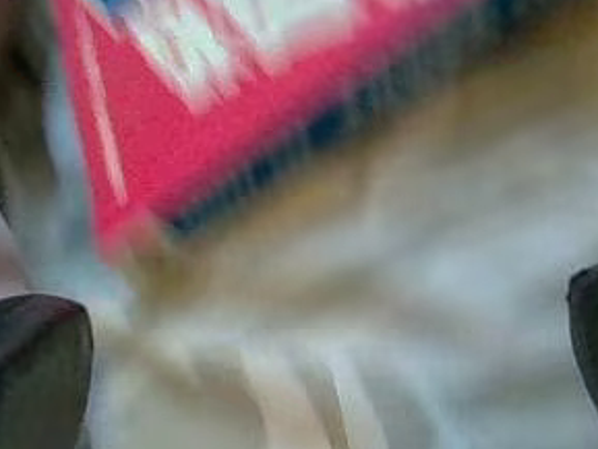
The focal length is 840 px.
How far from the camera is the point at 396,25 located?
14.4 centimetres

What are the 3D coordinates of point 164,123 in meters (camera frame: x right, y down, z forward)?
(-0.029, -0.022, 0.186)

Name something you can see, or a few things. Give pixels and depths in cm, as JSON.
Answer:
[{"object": "pale sheet", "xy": [507, 423], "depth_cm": 11.6}]

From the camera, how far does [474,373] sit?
123 millimetres

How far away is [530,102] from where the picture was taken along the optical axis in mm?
137

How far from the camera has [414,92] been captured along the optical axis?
151mm

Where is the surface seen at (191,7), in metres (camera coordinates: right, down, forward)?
(-0.024, -0.048, 0.191)

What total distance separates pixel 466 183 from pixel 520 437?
4.6 centimetres

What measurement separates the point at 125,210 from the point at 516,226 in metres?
0.092

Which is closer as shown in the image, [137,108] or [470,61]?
[470,61]

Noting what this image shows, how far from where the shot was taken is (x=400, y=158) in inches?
5.84

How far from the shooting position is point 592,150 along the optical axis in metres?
0.129

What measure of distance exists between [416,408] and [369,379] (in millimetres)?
12

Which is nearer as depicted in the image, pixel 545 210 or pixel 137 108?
pixel 545 210

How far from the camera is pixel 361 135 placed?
0.520 feet

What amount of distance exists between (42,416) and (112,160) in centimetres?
12.1

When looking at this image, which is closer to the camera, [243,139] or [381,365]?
[381,365]

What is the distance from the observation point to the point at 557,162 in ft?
0.432
